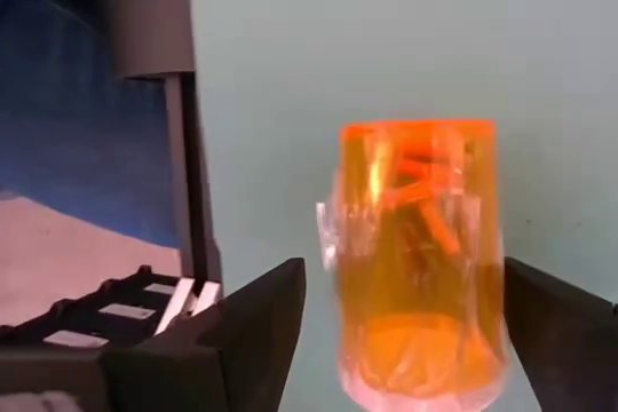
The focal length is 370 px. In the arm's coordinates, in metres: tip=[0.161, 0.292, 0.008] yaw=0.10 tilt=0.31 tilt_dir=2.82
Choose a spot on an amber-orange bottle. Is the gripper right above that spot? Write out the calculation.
Amber-orange bottle: at (418, 251)
Spot straight below the gripper: (398, 270)
Gap right in the image ≈ 0.007 m
Gap up in the image ≈ 0.014 m
Image right, in the arm's axes = (cos(yaw), sin(yaw)) = (cos(0.10), sin(0.10)) = (0.995, 0.100)
Image up, in the arm's axes = (-sin(yaw), cos(yaw)) = (-0.100, 0.995)
Move = gap right × image right + gap up × image up = 0.007 × (0.995, 0.100) + 0.014 × (-0.100, 0.995) = (0.006, 0.015) m
Goal = tip + move = (0.161, 0.292) + (0.006, 0.015) = (0.167, 0.307) m
Distance to move = √(0.006² + 0.015²) = 0.016 m
Lined up (within 0.02 m)? 0.016 < 0.02, so yes
